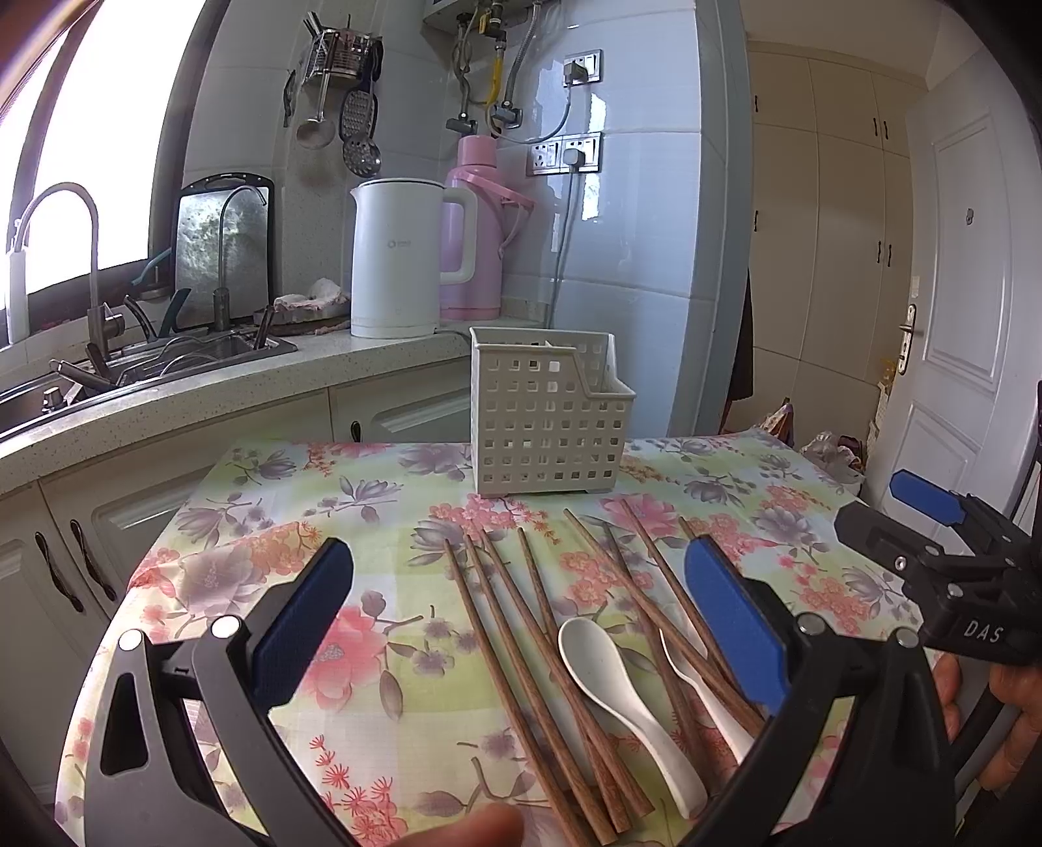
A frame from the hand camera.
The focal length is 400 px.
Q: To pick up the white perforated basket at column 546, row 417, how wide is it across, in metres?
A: About 0.146 metres, judging by the image.
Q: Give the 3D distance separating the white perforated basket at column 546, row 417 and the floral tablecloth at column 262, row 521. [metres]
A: Roughly 0.278 metres in a straight line.
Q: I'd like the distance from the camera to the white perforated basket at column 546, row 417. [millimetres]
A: Estimated at 355 millimetres.
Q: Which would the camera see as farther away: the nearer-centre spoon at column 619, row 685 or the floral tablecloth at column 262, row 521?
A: That would be the floral tablecloth.
